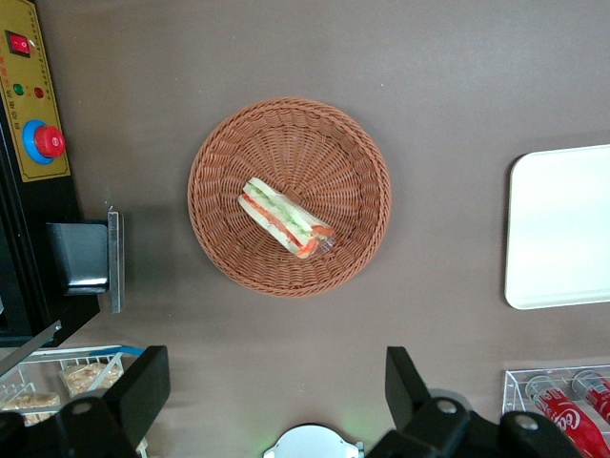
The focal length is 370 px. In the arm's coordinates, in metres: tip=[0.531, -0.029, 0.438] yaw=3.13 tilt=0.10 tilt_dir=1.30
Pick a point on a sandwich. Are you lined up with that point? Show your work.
Sandwich: pixel (285, 217)
Where the gripper would land: (304, 197)
Error right in the picture ≈ -0.024 m
Error up in the picture ≈ -0.014 m
Picture right, in the arm's axes = (cos(yaw), sin(yaw)) = (cos(3.13), sin(3.13)) = (-1.000, 0.012)
Picture up, in the arm's axes = (-sin(yaw), cos(yaw)) = (-0.012, -1.000)
Move = error right × picture right + error up × picture up = -0.024 × (-1.000, 0.012) + (-0.014) × (-0.012, -1.000) = (0.024, 0.014) m
Goal = tip + move = (0.531, -0.029) + (0.024, 0.014) = (0.555, -0.015) m
Length of the move = √(0.024² + 0.014²) = 0.028 m
Lined up (within 0.02 m)? 0.028 ≥ 0.02, so no
